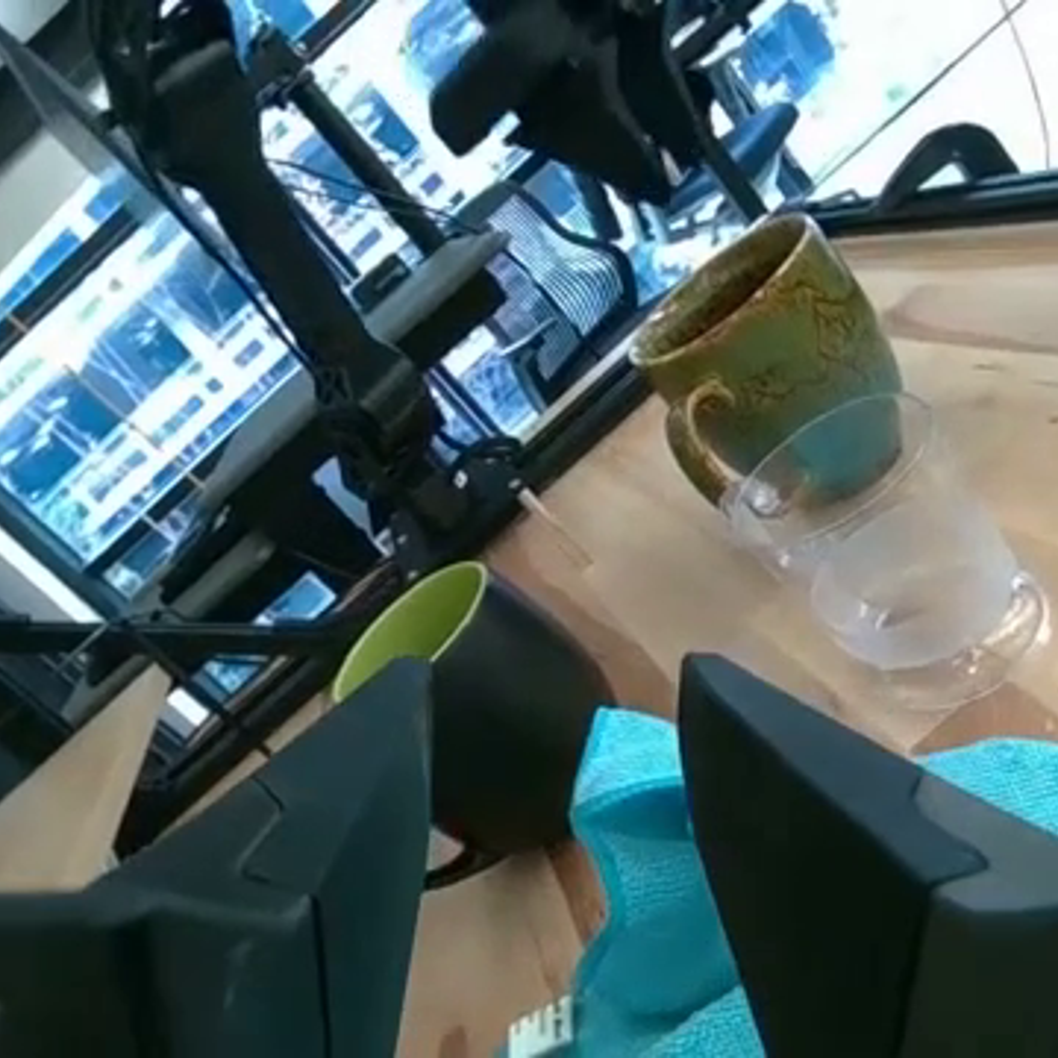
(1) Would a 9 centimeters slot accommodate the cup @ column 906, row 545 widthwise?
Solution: Yes
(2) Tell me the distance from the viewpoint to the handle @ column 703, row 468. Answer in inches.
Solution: 16.1 inches
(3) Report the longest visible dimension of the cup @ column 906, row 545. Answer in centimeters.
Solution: 11.3 centimeters
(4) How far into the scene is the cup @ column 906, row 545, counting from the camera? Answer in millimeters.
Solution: 305 millimeters
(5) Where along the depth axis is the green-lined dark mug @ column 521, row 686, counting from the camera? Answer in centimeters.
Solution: 37.6 centimeters
